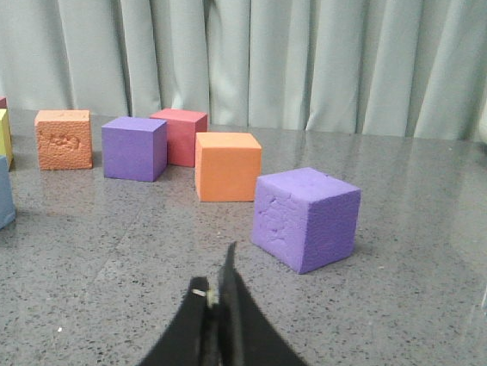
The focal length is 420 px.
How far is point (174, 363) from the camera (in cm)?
7.3
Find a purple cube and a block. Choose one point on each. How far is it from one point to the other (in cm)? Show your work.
Purple cube: at (306, 209), depth ≈ 29.9 cm
Block: at (227, 167), depth ≈ 42.4 cm
Difference across the image ≈ 6.2 cm
Depth difference = 42.4 - 29.9 = 12.5 cm
Total distance = √(difference across the image² + depth difference²) = √(6.2² + 12.5²) = 14.0 cm
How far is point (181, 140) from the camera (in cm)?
52.9
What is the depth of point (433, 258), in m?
0.35
